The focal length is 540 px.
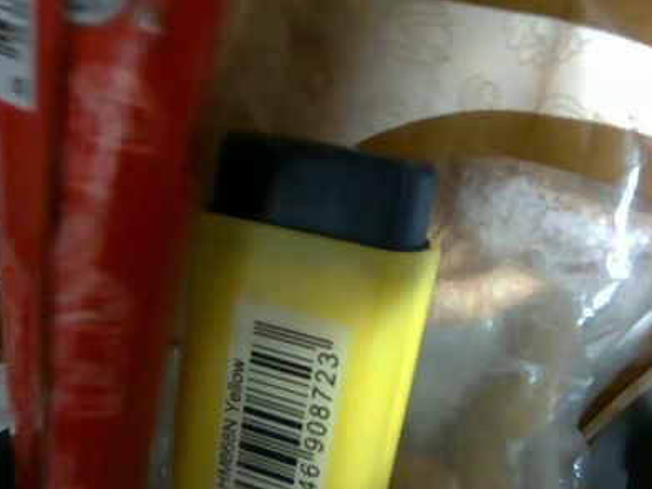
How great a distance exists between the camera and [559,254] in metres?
0.070

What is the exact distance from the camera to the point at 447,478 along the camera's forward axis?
7.4 cm

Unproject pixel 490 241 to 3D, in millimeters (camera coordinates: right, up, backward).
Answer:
(22, 0, -71)

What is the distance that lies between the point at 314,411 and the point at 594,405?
0.044m

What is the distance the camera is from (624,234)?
2.76 inches

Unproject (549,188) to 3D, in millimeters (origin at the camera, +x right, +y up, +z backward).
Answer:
(29, 7, -70)

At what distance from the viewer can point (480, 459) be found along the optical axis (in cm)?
7.4

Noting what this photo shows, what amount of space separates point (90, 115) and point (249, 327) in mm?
27

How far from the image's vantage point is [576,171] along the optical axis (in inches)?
2.73

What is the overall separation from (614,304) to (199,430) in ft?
0.185

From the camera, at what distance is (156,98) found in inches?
2.03

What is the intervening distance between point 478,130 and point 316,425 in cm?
4.1

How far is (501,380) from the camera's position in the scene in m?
0.073

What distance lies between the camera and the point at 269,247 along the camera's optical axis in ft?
0.192

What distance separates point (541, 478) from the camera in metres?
0.074

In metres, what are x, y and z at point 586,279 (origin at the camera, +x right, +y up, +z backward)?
(0.035, -0.005, -0.071)

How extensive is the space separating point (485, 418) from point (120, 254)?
5.2 cm
